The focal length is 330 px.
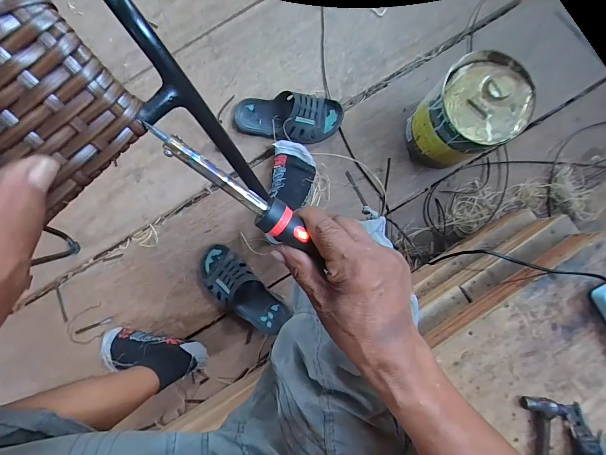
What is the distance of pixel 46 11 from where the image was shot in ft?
0.545

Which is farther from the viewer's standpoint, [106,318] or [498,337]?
[106,318]

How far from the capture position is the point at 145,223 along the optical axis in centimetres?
77.4

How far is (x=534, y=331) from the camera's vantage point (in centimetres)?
45.4

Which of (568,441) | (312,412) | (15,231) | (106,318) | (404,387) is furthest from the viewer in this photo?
(106,318)

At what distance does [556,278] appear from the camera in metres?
0.449

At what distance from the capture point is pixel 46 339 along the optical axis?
76.3cm

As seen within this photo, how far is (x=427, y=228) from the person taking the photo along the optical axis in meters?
0.779

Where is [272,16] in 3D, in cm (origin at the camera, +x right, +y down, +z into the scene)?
(-7.2, -49.3, 77.3)

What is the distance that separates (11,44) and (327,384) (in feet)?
1.119

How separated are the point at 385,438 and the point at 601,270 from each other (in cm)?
38.4

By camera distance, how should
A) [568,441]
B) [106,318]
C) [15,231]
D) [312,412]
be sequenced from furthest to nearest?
[106,318] → [568,441] → [312,412] → [15,231]

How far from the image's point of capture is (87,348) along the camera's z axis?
750 mm

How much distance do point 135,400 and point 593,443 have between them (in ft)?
2.263

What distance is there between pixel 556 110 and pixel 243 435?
3.109 feet

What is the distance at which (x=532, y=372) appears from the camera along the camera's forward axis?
0.454m

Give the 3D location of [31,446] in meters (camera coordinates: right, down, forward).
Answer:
(-0.298, 0.240, 0.363)

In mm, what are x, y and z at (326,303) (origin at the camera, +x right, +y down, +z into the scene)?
(16, 52, 230)

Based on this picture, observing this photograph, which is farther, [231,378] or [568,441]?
[231,378]

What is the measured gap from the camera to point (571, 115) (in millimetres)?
790

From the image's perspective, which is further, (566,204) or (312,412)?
(566,204)

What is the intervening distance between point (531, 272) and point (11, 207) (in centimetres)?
57.8

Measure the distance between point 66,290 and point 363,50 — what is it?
2.935ft
